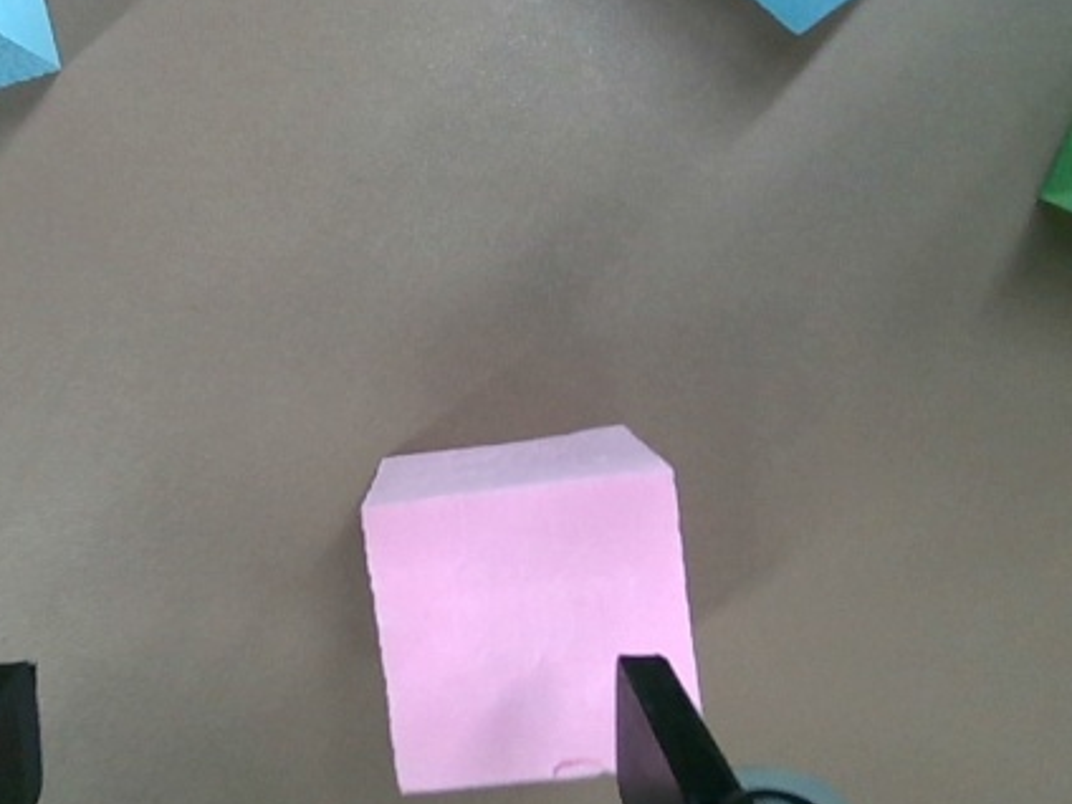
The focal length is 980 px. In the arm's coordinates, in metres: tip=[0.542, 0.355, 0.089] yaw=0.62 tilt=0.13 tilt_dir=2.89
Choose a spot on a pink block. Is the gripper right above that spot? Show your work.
Pink block: at (527, 603)
Where the gripper would land: (377, 540)
Error right in the image ≈ 0.034 m
Error up in the image ≈ 0.001 m
Image right, in the arm's axes = (cos(yaw), sin(yaw)) = (cos(0.62), sin(0.62)) = (0.814, 0.581)
Image up, in the arm's axes = (-sin(yaw), cos(yaw)) = (-0.581, 0.814)
Move = error right × image right + error up × image up = 0.034 × (0.814, 0.581) + 0.001 × (-0.581, 0.814) = (0.027, 0.021) m
New position = tip + move = (0.542, 0.355) + (0.027, 0.021) = (0.569, 0.376) m
Length of the move = √(0.027² + 0.021²) = 0.034 m
Lined up (within 0.02 m)? 0.034 ≥ 0.02, so no
